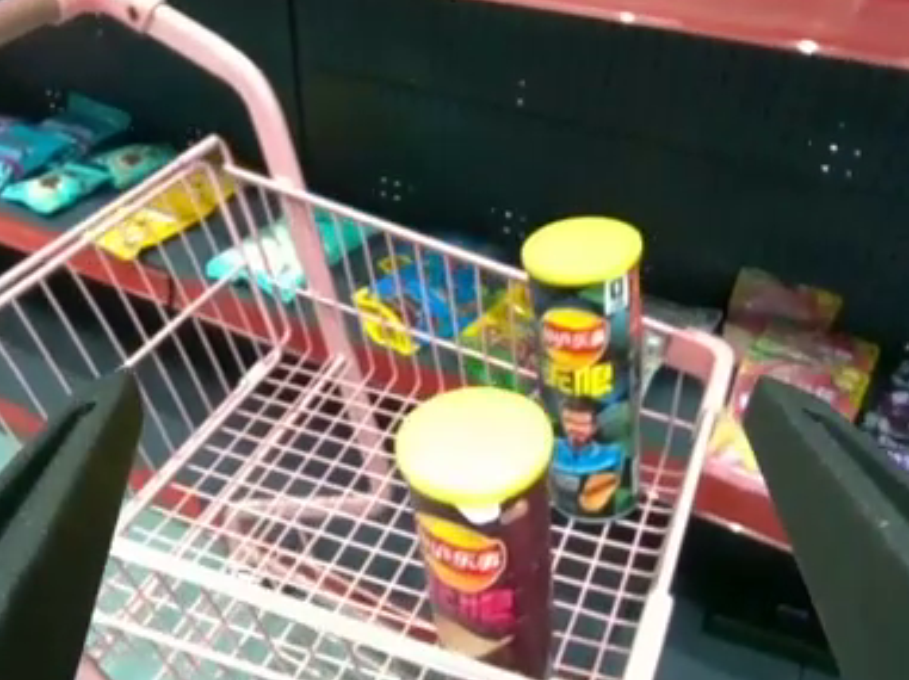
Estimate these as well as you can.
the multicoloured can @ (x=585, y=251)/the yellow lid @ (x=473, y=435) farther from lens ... multicoloured can
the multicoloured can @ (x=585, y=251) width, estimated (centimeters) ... 6.2
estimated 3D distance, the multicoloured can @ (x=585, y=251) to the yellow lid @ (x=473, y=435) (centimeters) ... 17.8
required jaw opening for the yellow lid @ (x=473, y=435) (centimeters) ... 6.7
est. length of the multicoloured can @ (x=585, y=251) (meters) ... 0.207
